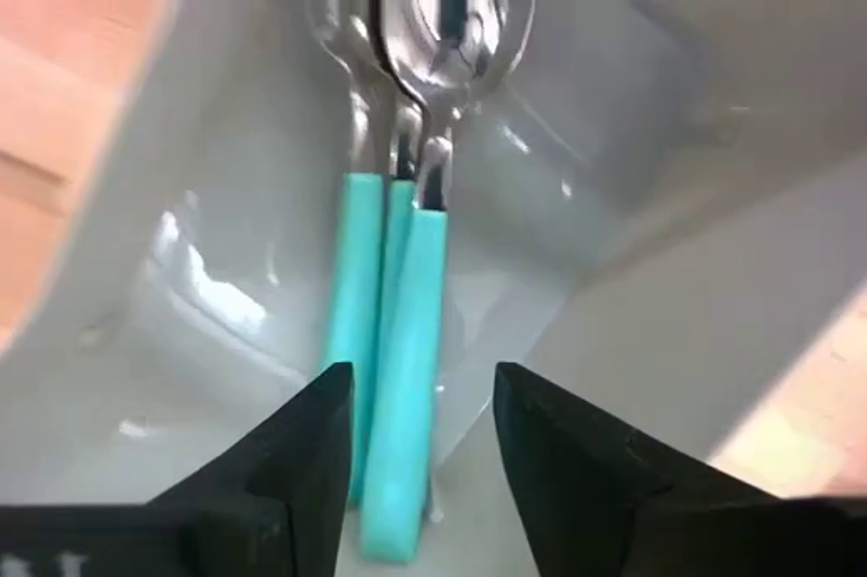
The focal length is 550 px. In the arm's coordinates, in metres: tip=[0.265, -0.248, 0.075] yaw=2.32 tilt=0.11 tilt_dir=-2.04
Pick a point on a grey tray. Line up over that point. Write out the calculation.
Grey tray: at (171, 302)
Spot straight below the gripper: (427, 320)
Offset right in the picture ≈ -0.084 m
Offset up in the picture ≈ -0.002 m
Picture right, in the arm's axes = (cos(yaw), sin(yaw)) = (cos(2.32), sin(2.32)) = (-0.681, 0.732)
Picture up, in the arm's axes = (-sin(yaw), cos(yaw)) = (-0.732, -0.681)
Move = offset right × picture right + offset up × picture up = -0.084 × (-0.681, 0.732) + (-0.002) × (-0.732, -0.681) = (0.059, -0.060) m
New position = tip + move = (0.265, -0.248) + (0.059, -0.060) = (0.324, -0.308) m
Length of the move = √(0.059² + (-0.060)²) = 0.084 m
Lined up before moving (within 0.02 m)? 0.084 ≥ 0.02, so no
